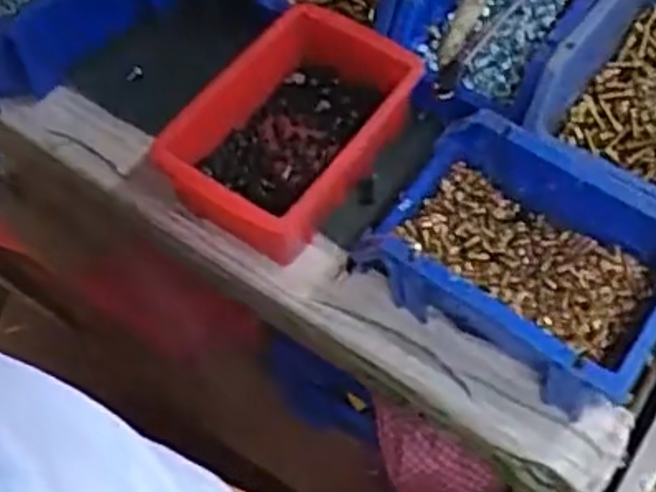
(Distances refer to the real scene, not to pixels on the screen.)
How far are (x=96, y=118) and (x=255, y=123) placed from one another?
4.00 inches

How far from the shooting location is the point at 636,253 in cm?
48.5

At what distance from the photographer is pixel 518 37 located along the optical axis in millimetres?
570

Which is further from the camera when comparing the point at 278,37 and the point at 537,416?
the point at 278,37

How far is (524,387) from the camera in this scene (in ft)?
1.63

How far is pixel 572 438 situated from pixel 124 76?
36.4cm

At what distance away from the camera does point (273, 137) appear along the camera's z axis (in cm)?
59.0

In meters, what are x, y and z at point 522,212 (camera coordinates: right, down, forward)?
(0.110, -0.019, 0.523)

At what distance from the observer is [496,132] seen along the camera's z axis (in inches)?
19.32

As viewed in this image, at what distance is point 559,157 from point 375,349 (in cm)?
14.3

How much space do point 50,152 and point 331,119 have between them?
0.17 metres

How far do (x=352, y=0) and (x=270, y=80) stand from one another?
0.08 metres

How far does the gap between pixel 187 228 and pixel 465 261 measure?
0.17m

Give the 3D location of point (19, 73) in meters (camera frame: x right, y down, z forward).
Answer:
(-0.195, -0.110, 0.603)

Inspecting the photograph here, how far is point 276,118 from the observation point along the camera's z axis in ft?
1.97

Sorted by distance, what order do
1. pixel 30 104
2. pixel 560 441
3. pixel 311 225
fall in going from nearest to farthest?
pixel 560 441
pixel 311 225
pixel 30 104

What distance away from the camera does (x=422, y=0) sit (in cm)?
55.6

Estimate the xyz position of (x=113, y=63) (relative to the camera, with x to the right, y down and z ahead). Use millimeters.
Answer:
(-143, -122, 631)

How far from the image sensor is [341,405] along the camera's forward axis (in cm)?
76.5

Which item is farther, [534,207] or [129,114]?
[129,114]

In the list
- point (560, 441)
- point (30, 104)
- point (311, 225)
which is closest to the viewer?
point (560, 441)

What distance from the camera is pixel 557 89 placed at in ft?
1.75
